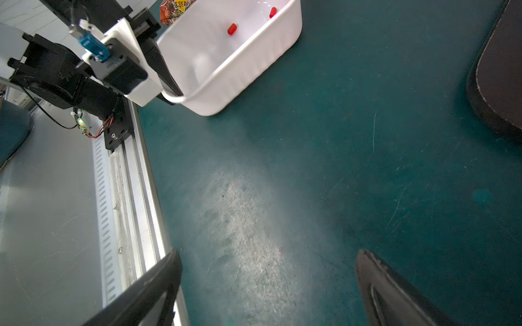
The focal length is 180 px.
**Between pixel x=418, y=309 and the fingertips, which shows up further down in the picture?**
pixel x=418, y=309

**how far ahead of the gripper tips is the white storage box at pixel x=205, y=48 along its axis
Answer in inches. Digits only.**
14.0

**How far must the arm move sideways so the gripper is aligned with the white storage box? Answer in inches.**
left 4.8

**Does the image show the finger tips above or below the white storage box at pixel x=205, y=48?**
below

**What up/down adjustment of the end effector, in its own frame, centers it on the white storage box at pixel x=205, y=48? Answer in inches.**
up 4.3

